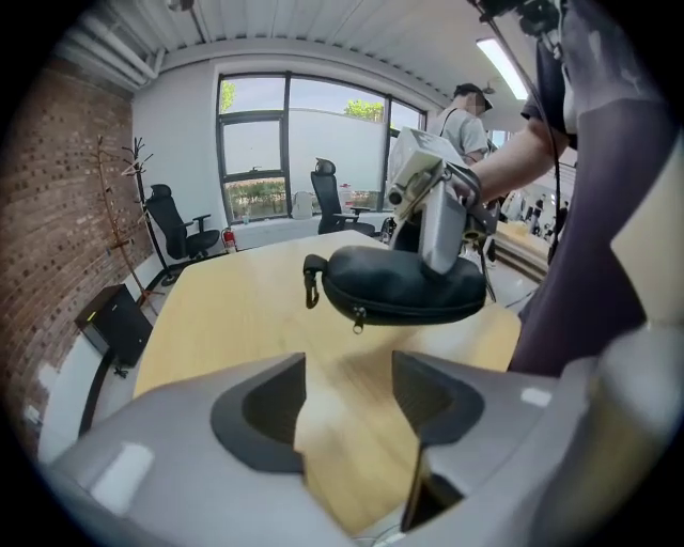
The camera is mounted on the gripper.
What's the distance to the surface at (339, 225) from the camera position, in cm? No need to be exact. 148
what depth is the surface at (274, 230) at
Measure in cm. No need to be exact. 216
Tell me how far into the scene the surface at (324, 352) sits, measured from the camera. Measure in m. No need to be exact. 0.19
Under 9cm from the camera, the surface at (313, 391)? Nope.
